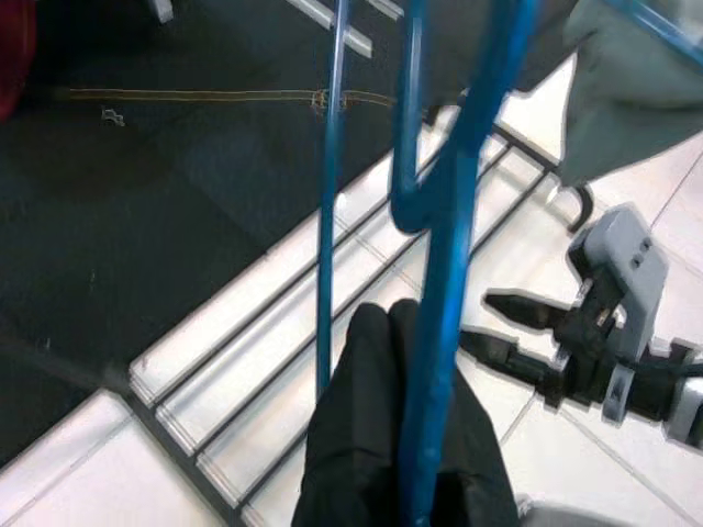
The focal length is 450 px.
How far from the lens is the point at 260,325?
2.892 feet

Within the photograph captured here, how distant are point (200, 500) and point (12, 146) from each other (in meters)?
0.863

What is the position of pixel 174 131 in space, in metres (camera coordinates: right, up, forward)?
(-0.430, 0.313, 1.039)

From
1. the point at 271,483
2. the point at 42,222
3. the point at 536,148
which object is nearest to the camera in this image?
the point at 271,483

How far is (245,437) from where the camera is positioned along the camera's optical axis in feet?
2.600

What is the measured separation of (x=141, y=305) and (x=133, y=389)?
0.160 metres

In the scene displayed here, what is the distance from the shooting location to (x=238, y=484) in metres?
0.759

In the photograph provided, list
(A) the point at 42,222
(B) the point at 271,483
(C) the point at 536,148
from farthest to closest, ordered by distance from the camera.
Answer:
(C) the point at 536,148, (A) the point at 42,222, (B) the point at 271,483

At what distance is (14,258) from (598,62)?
1.037 m

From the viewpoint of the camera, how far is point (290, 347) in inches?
34.34

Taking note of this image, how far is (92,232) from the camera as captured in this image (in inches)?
36.10

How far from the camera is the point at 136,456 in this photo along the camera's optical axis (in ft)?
2.487

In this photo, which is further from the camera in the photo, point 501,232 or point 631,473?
point 501,232

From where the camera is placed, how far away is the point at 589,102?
1.542ft

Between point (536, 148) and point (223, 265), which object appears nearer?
point (223, 265)

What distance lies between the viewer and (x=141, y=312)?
2.821 ft

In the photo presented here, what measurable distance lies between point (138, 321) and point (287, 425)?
349mm

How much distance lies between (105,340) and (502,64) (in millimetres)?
924

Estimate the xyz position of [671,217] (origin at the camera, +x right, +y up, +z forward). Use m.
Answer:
(0.792, 0.117, 1.110)

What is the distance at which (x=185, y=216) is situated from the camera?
95.6cm

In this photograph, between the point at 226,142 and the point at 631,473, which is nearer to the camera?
the point at 631,473

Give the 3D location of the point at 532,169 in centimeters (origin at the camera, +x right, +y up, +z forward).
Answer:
(44.6, 24.1, 112.6)

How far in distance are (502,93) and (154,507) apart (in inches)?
33.93
